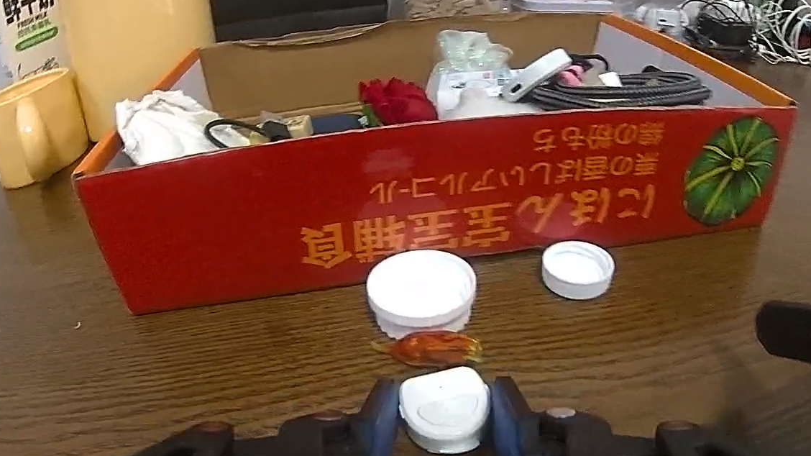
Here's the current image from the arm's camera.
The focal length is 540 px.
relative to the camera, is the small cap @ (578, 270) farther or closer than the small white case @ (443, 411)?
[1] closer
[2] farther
2
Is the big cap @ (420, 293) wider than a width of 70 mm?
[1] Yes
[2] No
2
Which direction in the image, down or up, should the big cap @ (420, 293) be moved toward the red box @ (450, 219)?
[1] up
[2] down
1
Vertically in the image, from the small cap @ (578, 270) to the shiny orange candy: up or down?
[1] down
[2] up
1
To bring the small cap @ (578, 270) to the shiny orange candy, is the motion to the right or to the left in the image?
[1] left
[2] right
1
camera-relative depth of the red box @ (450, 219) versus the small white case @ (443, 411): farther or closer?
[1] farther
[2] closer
1
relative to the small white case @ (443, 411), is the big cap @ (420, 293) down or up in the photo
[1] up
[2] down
1
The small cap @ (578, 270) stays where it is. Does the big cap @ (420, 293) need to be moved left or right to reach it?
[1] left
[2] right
2
